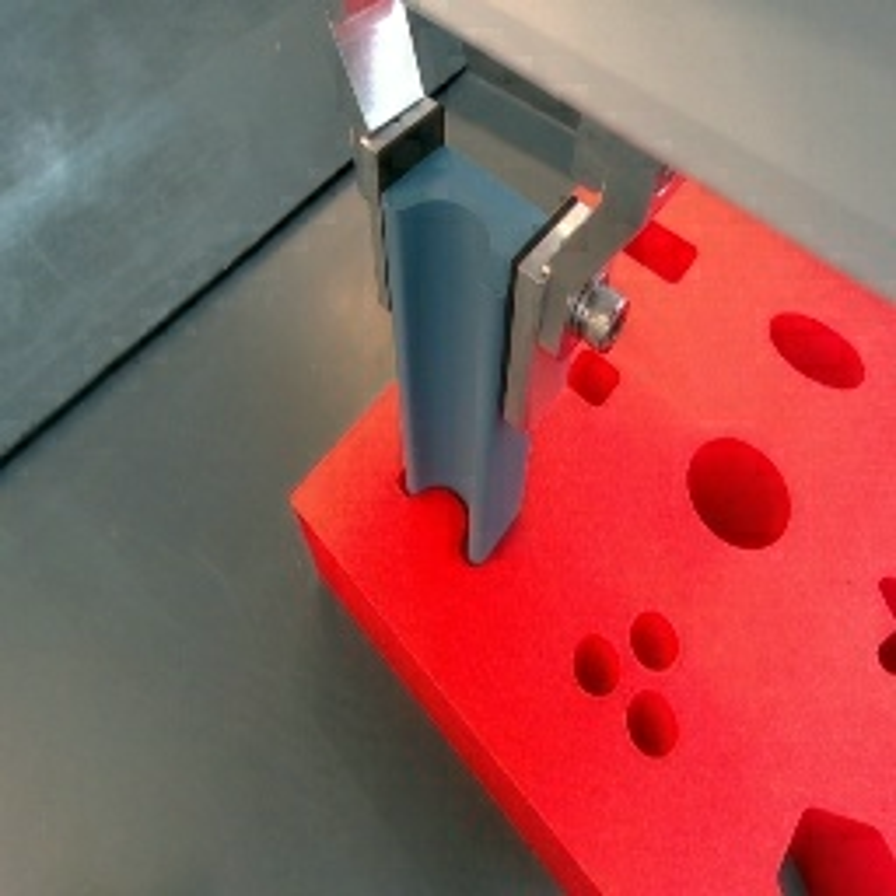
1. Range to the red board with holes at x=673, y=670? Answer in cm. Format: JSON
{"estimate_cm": 16.8}
